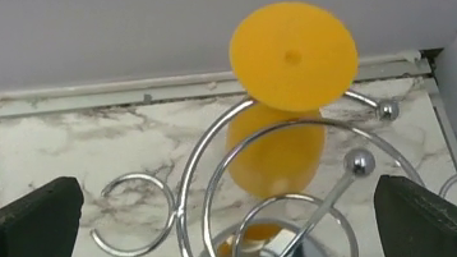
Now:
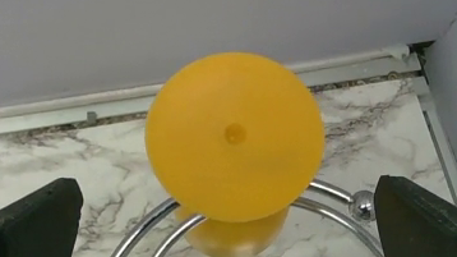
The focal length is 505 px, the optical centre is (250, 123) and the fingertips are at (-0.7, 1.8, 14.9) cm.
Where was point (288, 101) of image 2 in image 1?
[331, 37]
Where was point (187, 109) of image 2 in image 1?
[257, 40]
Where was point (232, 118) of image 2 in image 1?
[291, 46]
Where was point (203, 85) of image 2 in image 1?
[269, 24]
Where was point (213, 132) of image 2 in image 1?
[276, 56]
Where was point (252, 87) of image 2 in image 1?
[305, 26]
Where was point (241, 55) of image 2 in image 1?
[297, 5]
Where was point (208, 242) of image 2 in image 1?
[255, 174]
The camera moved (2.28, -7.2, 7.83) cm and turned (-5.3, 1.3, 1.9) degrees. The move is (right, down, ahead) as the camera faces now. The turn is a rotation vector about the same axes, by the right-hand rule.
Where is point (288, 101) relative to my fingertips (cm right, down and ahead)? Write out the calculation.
In image 1: (331, 37)
Lens distortion: small
Without the rotation = (331, 37) rotated by (5.3, -1.3, -1.9) degrees = (317, -14)
Shift in y = -14 - 101 = -115 px
Pixels from centre = -14 - 123 = -137 px
Depth = (focal length * move down - pixels from centre * move ahead) / shift = (505 * (-7.2) - (-137) * 7.83) / (-115) = (-3636 - (-1072.71)) / (-115) = -2563.29 / (-115) = 22.3 cm
Right of the camera = (x - centre x) * depth / focal length = (288 - 250) * 22.3 / 505 = 1.7 cm
Down from the camera = (y - centre y) * depth / focal length = (101 - 123) * 22.3 / 505 = -1.0 cm
From the fingertips = (right, down, depth) - fingertips = (1.7, -1.0, 22.3) - (-0.7, 1.8, 14.9) = (2.4, -2.8, 7.4) cm
Is that point where the fingertips would close? no
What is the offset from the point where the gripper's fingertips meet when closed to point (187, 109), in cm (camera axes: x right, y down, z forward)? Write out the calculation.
In image 1: (257, 40)
Lens distortion: small
Without the rotation = (257, 40) rotated by (5.3, -1.3, -1.9) degrees = (242, -9)
Shift in y = -9 - 109 = -118 px
Pixels from centre = -9 - 123 = -132 px
Depth = (focal length * move down - pixels from centre * move ahead) / shift = (505 * (-7.2) - (-132) * 7.83) / (-118) = (-3636 - (-1033.56)) / (-118) = -2602.44 / (-118) = 22.1 cm
Right of the camera = (x - centre x) * depth / focal length = (187 - 250) * 22.1 / 505 = -2.8 cm
Down from the camera = (y - centre y) * depth / focal length = (109 - 123) * 22.1 / 505 = -0.6 cm
From the fingertips = (right, down, depth) - fingertips = (-2.8, -0.6, 22.1) - (-0.7, 1.8, 14.9) = (-2.1, -2.4, 7.2) cm
Is that point where the fingertips would close? no
